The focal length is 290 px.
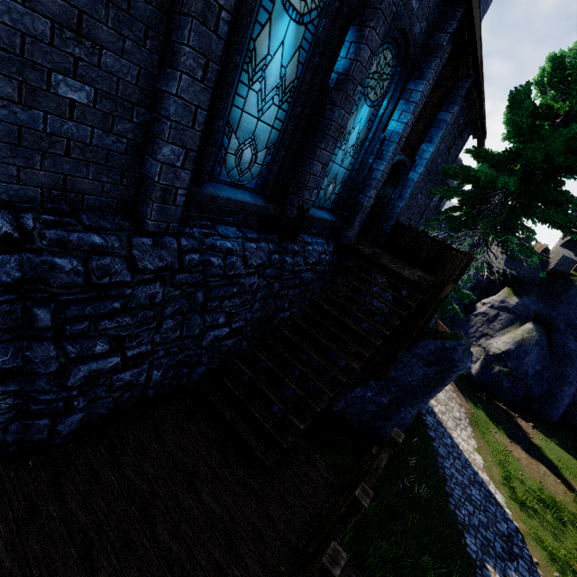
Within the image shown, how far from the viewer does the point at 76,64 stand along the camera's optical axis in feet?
9.14

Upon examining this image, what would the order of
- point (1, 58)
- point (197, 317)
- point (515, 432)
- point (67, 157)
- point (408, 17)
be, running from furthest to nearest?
point (515, 432), point (408, 17), point (197, 317), point (67, 157), point (1, 58)

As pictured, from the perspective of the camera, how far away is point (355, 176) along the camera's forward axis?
7.72 meters

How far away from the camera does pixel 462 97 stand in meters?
9.07

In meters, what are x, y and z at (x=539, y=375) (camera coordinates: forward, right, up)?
(21.83, 19.00, -6.58)

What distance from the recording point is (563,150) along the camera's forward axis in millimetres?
9172

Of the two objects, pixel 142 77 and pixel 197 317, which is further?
pixel 197 317

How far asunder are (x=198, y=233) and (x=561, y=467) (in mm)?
24022

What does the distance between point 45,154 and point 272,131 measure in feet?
10.9

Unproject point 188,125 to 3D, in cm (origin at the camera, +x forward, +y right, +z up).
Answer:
(344, -119, 194)

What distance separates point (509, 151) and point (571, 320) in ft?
62.8

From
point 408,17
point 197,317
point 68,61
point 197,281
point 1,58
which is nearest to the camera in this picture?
point 1,58

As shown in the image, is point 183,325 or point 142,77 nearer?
point 142,77

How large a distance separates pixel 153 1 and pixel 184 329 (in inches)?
164

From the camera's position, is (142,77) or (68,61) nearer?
(68,61)

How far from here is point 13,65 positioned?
2.51 meters

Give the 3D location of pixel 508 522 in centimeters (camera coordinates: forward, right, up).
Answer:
(1227, 934, -995)

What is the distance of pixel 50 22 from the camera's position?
8.32 feet

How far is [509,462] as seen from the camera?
16000 millimetres

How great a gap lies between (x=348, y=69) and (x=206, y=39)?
297 cm

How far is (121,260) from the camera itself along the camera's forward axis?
3.60 meters

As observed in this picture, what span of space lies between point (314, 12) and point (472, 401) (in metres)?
23.2

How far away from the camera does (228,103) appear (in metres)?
4.09
